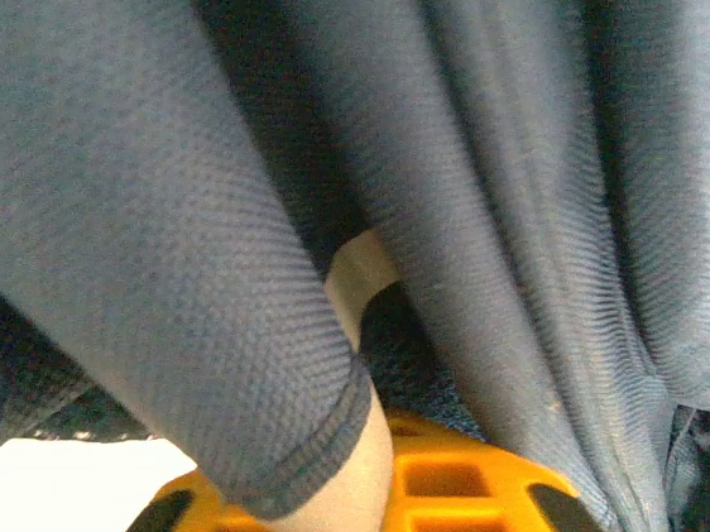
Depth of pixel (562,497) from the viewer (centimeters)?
6.2 centimetres
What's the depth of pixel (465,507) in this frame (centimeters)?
6.1 centimetres
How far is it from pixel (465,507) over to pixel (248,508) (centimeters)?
2.6 centimetres
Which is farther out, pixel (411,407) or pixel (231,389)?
pixel (411,407)
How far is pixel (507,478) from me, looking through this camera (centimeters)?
6.6 centimetres
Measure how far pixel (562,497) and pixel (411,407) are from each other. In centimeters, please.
3.4 centimetres
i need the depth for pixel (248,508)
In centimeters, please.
5.5 centimetres
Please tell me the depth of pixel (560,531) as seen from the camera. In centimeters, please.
5.6 centimetres
